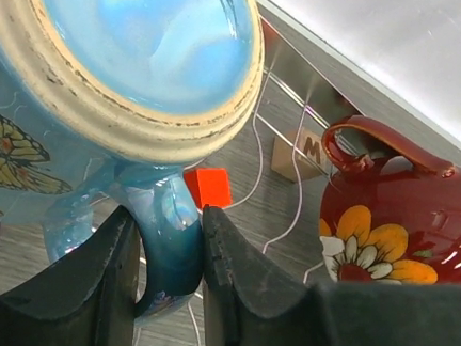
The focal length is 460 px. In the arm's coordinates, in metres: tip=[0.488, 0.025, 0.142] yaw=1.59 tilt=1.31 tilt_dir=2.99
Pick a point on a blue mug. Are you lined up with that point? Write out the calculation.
Blue mug: pixel (94, 81)
Spot straight below the gripper: (41, 266)
Offset right in the image ≈ -0.046 m, after correcting for the viewing angle (in raw pixels, the point is right of the landing spot)
Offset up in the image ≈ 0.012 m
Image right, in the arm's axes = (cos(yaw), sin(yaw)) = (cos(1.59), sin(1.59)) = (-0.019, 1.000)
Image up, in the arm's axes = (-sin(yaw), cos(yaw)) = (-1.000, -0.019)
Move = offset right · image right + offset up · image up = -0.046 · (-0.019, 1.000) + 0.012 · (-1.000, -0.019) = (-0.011, -0.046) m
Target = tip + move = (0.488, 0.025) + (-0.011, -0.046) = (0.477, -0.021) m
Distance to move = √((-0.011)² + (-0.046)²) = 0.047 m
Lined up (within 0.02 m)? 0.047 ≥ 0.02, so no
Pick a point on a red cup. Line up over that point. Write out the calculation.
Red cup: pixel (415, 216)
Spot straight below the gripper: (41, 266)
Offset right in the image ≈ 0.176 m
Offset up in the image ≈ 0.029 m
Image right, in the arm's axes = (cos(yaw), sin(yaw)) = (cos(1.59), sin(1.59)) = (-0.019, 1.000)
Image up, in the arm's axes = (-sin(yaw), cos(yaw)) = (-1.000, -0.019)
Move = offset right · image right + offset up · image up = 0.176 · (-0.019, 1.000) + 0.029 · (-1.000, -0.019) = (-0.032, 0.175) m
Target = tip + move = (0.488, 0.025) + (-0.032, 0.175) = (0.456, 0.200) m
Distance to move = √((-0.032)² + 0.175²) = 0.178 m
Lined up already (within 0.02 m)? 0.178 ≥ 0.02, so no
